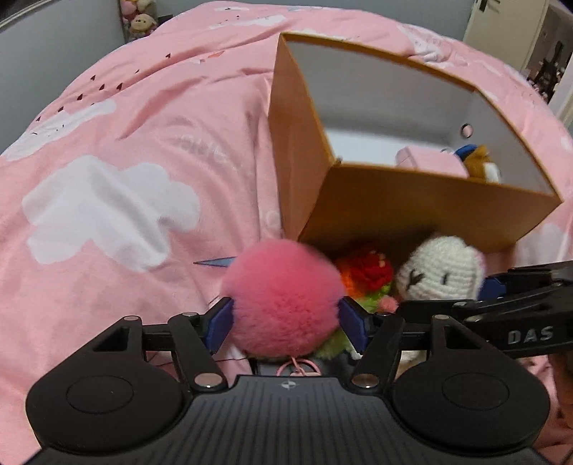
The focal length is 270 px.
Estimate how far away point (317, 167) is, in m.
0.139
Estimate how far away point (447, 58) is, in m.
0.631
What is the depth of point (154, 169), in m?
0.181
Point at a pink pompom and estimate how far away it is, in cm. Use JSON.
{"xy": [285, 289], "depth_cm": 14.4}
